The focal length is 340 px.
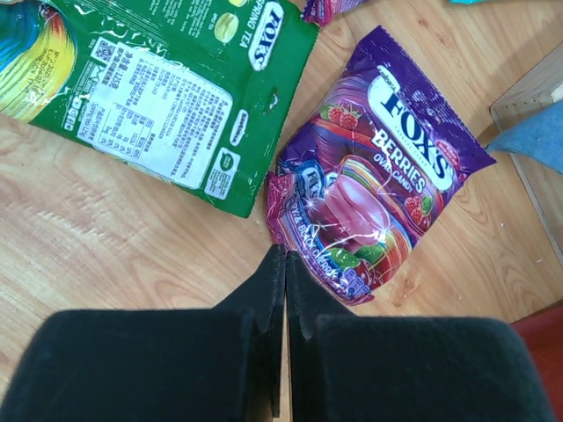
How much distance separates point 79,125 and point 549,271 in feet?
1.350

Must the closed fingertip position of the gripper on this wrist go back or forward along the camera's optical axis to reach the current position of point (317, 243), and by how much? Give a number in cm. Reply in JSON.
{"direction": "forward", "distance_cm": 6.9}

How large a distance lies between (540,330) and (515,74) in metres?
0.232

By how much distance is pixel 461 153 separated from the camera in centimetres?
26.1

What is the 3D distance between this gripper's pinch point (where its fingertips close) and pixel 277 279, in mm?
43

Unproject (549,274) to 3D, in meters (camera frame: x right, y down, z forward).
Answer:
(0.260, 0.060, 0.336)

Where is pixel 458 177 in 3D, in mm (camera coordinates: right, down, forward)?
(133, -29, 265)

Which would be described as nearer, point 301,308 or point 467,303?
point 301,308

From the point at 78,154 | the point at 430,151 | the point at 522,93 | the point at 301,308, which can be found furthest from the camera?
the point at 522,93

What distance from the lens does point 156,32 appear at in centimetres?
17.5

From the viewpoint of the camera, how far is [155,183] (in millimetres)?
205

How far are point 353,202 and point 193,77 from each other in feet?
0.396

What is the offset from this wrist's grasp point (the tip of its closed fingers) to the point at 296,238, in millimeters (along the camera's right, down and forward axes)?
(6, -3, 67)

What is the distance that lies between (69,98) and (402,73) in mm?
203

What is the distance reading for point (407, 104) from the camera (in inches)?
9.38

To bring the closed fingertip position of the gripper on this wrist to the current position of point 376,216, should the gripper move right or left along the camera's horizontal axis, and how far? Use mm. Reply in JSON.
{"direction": "right", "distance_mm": 60}

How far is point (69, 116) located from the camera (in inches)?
6.51

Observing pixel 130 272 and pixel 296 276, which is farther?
pixel 130 272

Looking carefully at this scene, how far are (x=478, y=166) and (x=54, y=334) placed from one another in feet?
0.966

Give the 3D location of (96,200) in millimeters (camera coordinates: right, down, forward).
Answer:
(-109, -8, 194)

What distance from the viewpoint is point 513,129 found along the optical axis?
0.259 meters

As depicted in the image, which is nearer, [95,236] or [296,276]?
[296,276]

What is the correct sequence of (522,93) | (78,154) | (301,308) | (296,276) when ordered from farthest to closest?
(522,93), (78,154), (296,276), (301,308)

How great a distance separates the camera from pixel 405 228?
0.234 m

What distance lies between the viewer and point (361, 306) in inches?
10.25

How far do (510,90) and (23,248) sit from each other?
380 mm

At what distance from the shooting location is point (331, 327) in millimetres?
34
